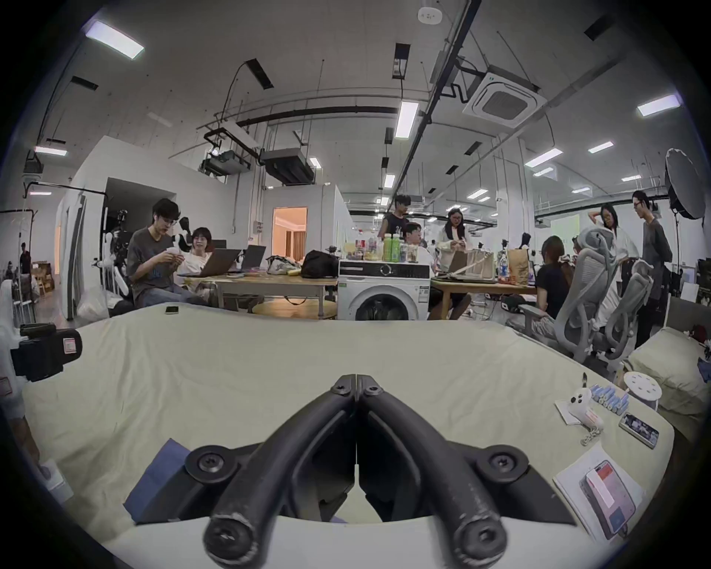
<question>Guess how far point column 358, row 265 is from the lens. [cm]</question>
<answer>129</answer>
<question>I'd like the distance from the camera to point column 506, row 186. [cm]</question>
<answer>491</answer>
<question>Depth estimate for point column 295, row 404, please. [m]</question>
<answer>0.37</answer>
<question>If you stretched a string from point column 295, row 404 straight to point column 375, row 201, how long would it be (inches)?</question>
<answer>338</answer>
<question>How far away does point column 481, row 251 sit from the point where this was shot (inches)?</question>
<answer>51</answer>
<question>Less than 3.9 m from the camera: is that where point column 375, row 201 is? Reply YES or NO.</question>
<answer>NO</answer>
